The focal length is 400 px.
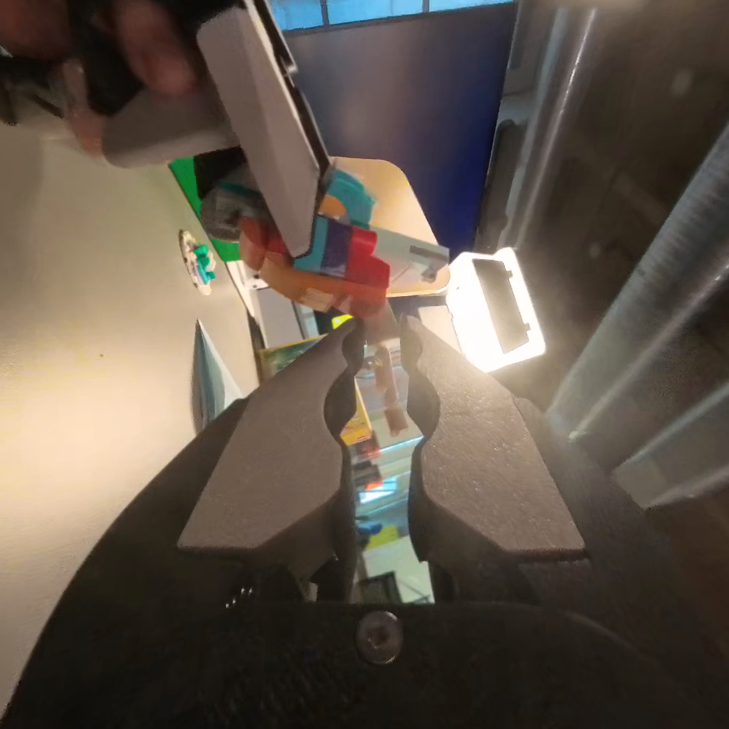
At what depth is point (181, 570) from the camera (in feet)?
0.208

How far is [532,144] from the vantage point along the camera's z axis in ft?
9.168

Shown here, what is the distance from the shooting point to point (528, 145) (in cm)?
282.6

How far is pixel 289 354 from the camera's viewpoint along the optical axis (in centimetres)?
68.6

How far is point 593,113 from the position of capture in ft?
9.347

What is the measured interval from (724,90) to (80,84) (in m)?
3.102

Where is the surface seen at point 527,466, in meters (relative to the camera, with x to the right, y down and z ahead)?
(0.032, 0.020, 0.077)

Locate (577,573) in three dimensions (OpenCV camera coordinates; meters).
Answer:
(0.032, 0.031, 0.060)

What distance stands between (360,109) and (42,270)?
5.521 ft

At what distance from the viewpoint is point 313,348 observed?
0.381 feet

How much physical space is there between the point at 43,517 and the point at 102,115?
129mm

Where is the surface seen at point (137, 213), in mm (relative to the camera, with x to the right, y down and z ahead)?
(-155, -105, 286)

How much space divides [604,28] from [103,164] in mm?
3060

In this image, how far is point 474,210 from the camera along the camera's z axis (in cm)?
206.1

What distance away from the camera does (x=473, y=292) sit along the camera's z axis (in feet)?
2.330

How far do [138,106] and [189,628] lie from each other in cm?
14.0

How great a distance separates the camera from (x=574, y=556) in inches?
2.44

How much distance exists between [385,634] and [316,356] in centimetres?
7.2
